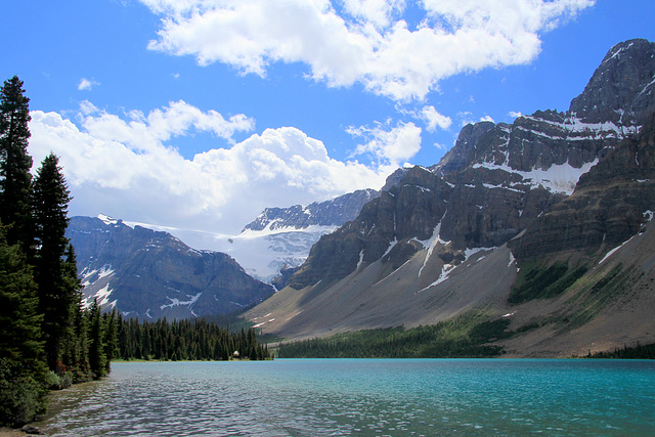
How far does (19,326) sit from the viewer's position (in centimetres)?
4000

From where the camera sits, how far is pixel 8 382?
37406 millimetres

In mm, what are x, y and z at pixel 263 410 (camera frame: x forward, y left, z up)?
(50594, 5916, -17796)

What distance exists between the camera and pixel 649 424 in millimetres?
42875

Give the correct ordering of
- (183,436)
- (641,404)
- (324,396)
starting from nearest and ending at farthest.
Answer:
1. (183,436)
2. (641,404)
3. (324,396)

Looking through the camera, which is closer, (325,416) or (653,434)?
(653,434)

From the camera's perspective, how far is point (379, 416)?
1865 inches

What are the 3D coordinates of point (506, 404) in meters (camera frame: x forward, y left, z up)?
(56.72, -18.52, -19.31)

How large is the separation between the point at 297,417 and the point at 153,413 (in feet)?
41.2

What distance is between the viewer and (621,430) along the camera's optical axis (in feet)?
132

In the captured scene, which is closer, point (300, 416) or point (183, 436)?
point (183, 436)

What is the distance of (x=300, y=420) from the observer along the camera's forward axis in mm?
44719

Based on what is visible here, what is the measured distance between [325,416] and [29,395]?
23.1 meters

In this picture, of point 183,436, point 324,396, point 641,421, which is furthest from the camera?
point 324,396

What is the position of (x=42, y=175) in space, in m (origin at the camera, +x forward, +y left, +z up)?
(58.69, 30.58, 4.61)

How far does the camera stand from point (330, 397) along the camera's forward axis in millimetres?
64625

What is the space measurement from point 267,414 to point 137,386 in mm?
37858

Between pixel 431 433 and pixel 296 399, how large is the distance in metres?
26.3

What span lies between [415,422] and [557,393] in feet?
113

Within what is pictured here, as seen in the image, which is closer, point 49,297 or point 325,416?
point 325,416

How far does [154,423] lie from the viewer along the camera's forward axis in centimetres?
4194

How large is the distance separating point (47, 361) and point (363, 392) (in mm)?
38490

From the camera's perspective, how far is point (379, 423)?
1695 inches
